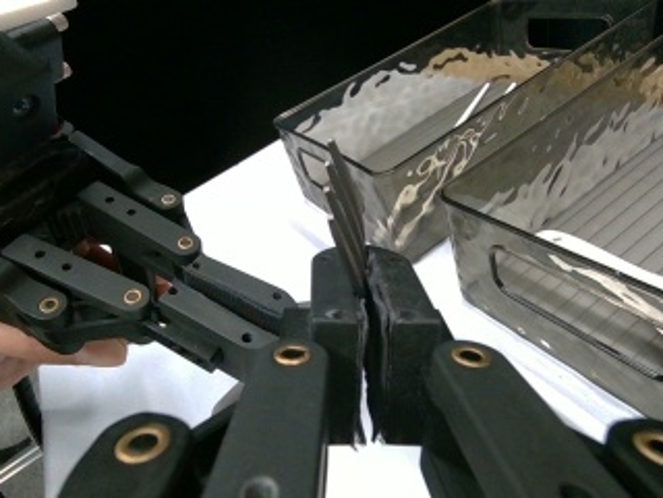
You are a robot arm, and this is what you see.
[request] Estimate how far from the lens the point at 380,71 is.
[reply] About 0.41 metres.
[request] Estimate how far from the lens the point at 635,81 is.
[reply] About 0.28 metres.
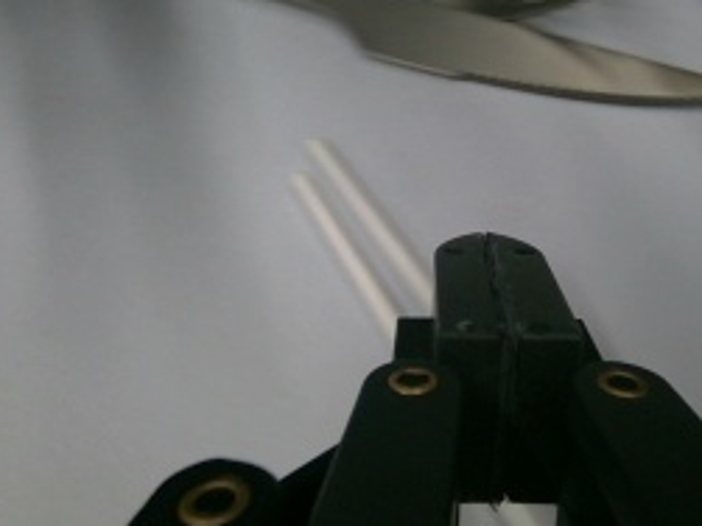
[request] Estimate how far from the lens the point at 502,513 is.
[reply] About 0.10 metres.
[request] Estimate how far from the lens the point at 236,283 is.
[reply] About 0.14 metres.
